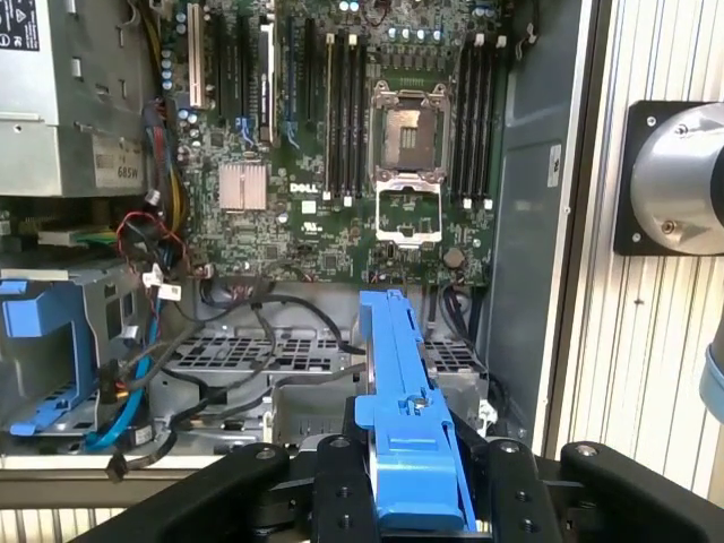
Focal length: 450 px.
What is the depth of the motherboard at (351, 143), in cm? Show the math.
Physical size ≈ 31.5 cm
Edges: (177, 143), (499, 143)
Apparent size = 499 − 177 = 322 px
Distance from the camera = focal length × physical size / apparent size = 450 × 31.5 / 322 = 44.0 cm
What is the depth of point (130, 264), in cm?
38.3
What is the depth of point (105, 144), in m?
0.339
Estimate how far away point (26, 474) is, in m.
0.318
